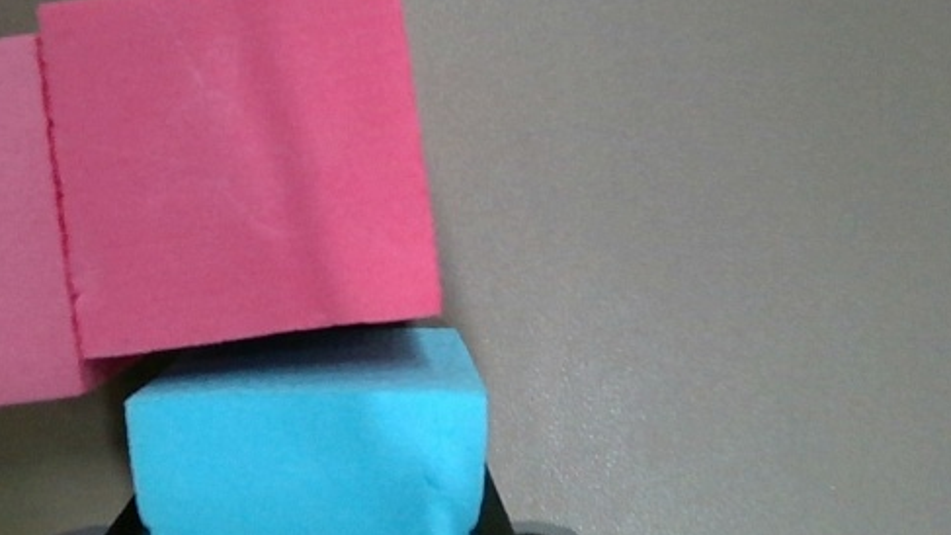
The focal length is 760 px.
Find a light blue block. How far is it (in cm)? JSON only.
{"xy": [305, 465], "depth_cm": 12.1}
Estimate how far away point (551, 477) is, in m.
0.183
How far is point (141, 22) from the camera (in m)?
0.124
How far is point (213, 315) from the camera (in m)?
0.123
